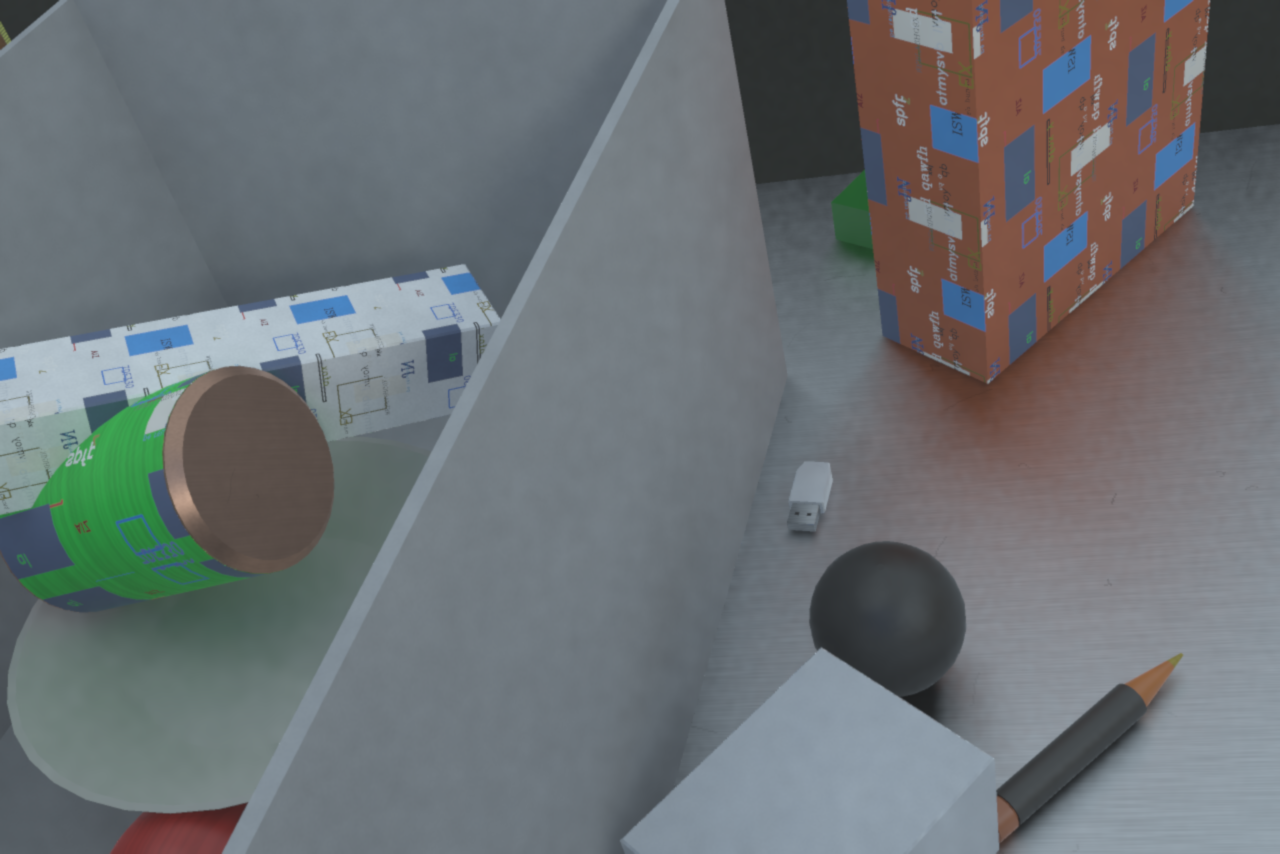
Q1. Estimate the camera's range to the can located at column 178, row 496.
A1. 44.3 centimetres, roughly.

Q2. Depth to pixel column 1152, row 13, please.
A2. I'd estimate 58.6 centimetres.

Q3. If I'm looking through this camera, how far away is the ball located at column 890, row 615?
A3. It's roughly 46.9 centimetres from the lens.

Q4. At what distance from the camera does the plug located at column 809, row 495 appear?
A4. Maybe 58.1 centimetres.

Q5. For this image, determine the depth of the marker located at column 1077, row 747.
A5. 46.0 centimetres from the camera.

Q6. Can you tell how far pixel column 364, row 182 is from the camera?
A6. Maybe 63.3 centimetres.

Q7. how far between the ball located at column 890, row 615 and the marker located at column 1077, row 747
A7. I get 7.6 centimetres.

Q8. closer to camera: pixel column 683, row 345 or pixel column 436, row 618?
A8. Pixel column 436, row 618 is closer to the camera.

